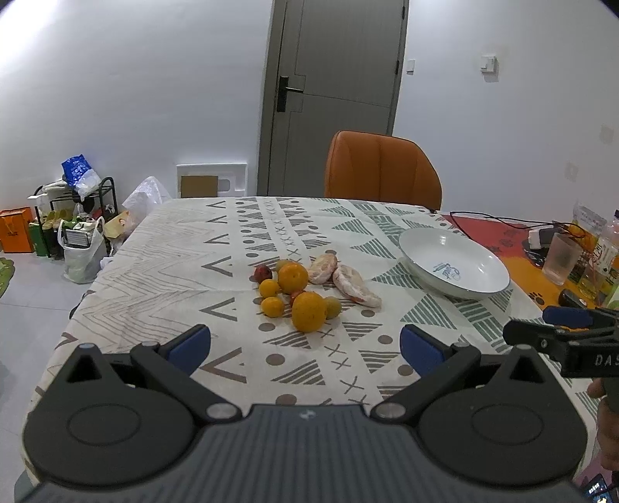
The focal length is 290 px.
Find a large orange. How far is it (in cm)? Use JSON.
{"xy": [293, 278], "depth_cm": 34.9}
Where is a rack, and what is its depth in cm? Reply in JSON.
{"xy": [106, 185], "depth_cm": 151.7}
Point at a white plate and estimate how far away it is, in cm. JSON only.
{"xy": [454, 264], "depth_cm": 46.7}
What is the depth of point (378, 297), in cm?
35.7
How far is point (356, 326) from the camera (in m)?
0.323
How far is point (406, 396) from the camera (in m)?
0.065
